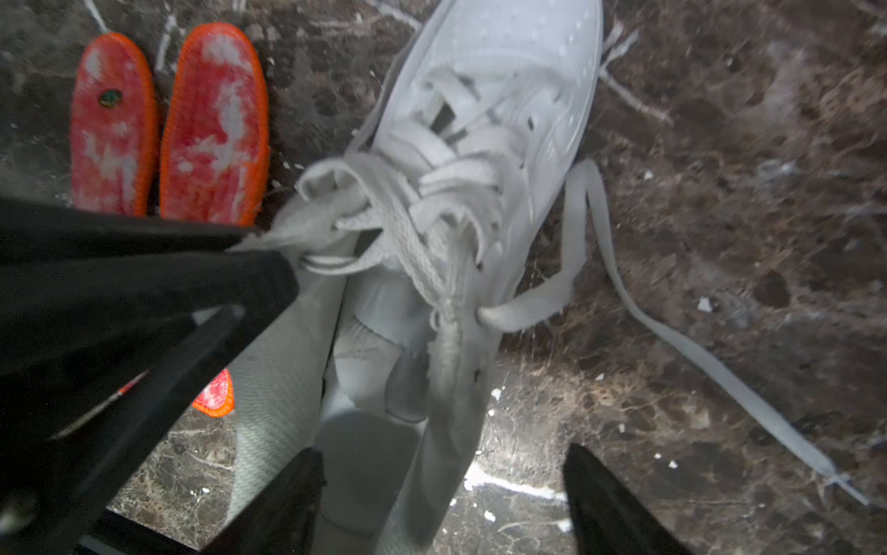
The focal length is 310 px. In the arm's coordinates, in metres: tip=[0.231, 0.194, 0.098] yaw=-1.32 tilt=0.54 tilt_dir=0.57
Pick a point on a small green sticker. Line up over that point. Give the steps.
Small green sticker: at (112, 97)
Where the gripper would land: (440, 463)
Offset right in the picture ≈ -0.242 m
Offset up in the picture ≈ 0.175 m
Picture right, in the arm's axes = (cos(yaw), sin(yaw)) = (cos(-1.32), sin(-1.32)) = (0.248, -0.969)
Picture up, in the arm's axes = (-sin(yaw), cos(yaw)) = (0.969, 0.248)
Move = offset right × picture right + offset up × picture up = -0.242 × (0.248, -0.969) + 0.175 × (0.969, 0.248) = (0.110, 0.278) m
Target = tip + move = (0.231, 0.194) + (0.110, 0.278) = (0.341, 0.472) m
Distance to move = √(0.110² + 0.278²) = 0.299 m
Lined up before the move (within 0.02 m)? 0.299 ≥ 0.02, so no
